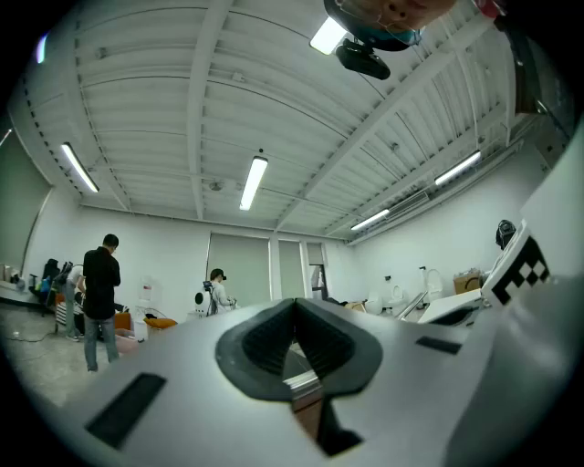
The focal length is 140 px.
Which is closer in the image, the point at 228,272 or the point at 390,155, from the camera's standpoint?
the point at 390,155

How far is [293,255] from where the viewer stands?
3873 millimetres

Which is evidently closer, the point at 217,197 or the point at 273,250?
the point at 217,197

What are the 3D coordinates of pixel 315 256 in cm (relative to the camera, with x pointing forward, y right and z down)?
(426.3, 70.4, 76.8)

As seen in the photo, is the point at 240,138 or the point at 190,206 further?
the point at 190,206

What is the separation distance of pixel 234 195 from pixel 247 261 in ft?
5.274

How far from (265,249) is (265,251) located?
0.058 meters

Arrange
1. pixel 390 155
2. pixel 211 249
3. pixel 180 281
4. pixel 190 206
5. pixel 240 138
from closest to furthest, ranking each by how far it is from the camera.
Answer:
1. pixel 240 138
2. pixel 390 155
3. pixel 180 281
4. pixel 190 206
5. pixel 211 249

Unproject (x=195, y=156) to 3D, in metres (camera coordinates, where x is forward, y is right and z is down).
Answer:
(1.429, -1.252, -0.983)

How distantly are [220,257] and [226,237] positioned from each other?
526mm

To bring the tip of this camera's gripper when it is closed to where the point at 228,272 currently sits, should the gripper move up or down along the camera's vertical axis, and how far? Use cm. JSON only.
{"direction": "down", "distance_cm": 86.2}

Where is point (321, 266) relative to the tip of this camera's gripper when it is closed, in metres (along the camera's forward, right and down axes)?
(4.200, 0.917, 1.056)

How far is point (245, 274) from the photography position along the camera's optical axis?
309.9 centimetres

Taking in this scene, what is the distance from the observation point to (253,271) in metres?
3.210

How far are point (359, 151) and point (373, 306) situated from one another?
3.936 m

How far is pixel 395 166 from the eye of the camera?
6.577ft

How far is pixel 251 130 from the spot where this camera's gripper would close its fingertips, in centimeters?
188.7

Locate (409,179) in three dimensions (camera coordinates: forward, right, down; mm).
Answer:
(2141, 2291, -1051)

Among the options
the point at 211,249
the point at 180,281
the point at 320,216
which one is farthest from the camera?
the point at 320,216

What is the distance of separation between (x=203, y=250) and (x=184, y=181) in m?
1.521

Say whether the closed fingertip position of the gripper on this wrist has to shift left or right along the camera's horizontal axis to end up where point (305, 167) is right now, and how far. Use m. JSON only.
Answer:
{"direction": "right", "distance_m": 0.185}

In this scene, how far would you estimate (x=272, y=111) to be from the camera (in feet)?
4.005

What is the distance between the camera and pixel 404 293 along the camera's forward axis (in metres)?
3.057

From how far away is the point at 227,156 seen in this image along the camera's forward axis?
1689 millimetres

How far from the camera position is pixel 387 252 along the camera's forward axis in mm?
3800

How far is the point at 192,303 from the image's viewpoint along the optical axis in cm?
223.5

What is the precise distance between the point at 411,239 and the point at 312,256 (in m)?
2.986
